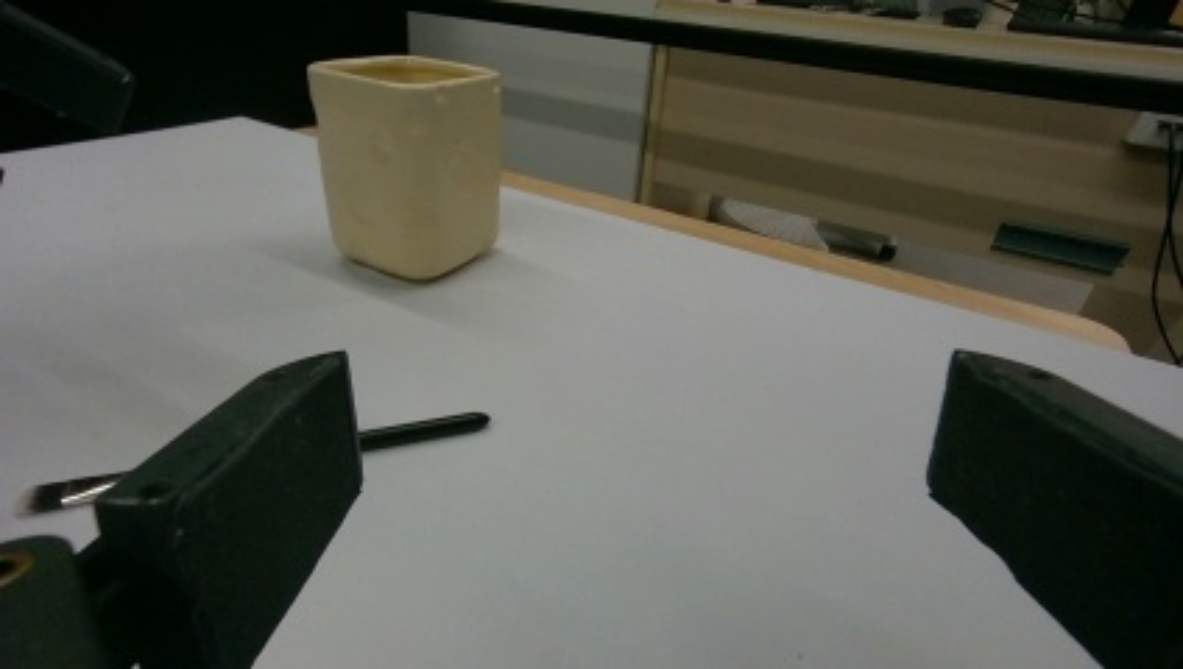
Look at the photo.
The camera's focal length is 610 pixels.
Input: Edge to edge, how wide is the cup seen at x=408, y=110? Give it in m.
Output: Just about 0.100 m.
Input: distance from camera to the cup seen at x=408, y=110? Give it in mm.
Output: The camera is 292 mm from the cup seen at x=408, y=110.
